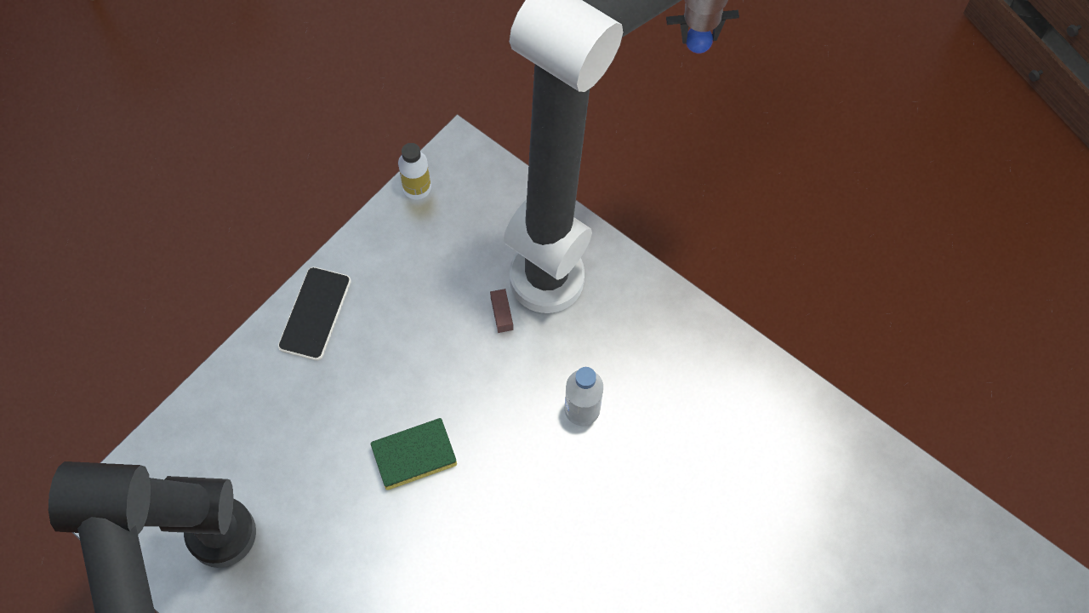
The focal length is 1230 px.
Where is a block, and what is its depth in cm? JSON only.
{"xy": [501, 311], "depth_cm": 195.6}
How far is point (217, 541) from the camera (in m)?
1.754
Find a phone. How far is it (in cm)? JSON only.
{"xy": [314, 313], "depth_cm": 196.9}
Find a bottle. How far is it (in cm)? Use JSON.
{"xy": [584, 397], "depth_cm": 180.7}
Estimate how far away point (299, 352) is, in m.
1.941
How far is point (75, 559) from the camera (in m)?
2.488
